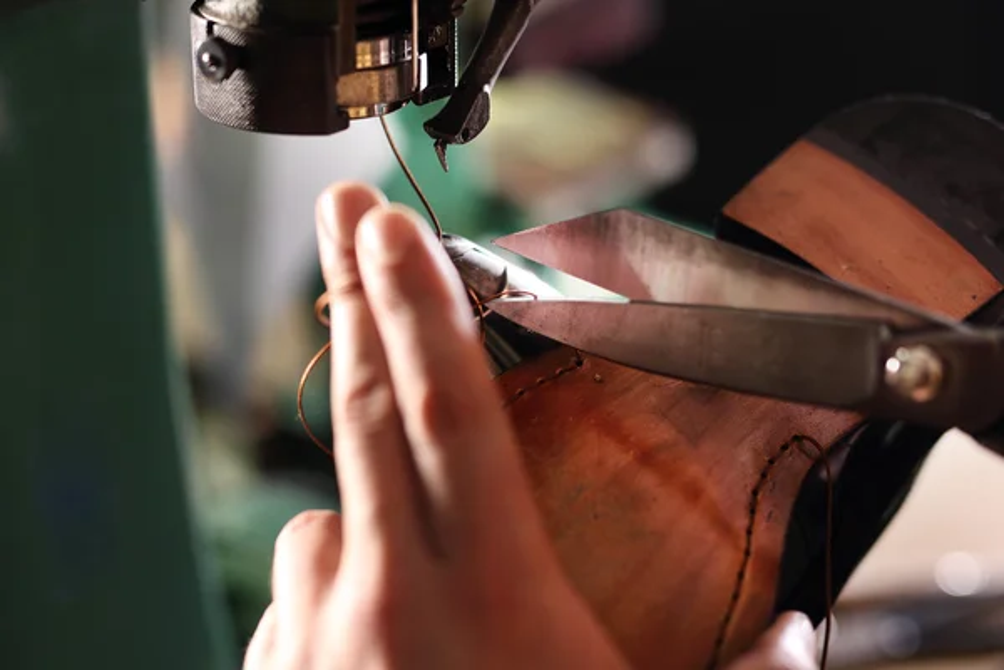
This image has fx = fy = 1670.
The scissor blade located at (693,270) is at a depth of 30.9 cm.
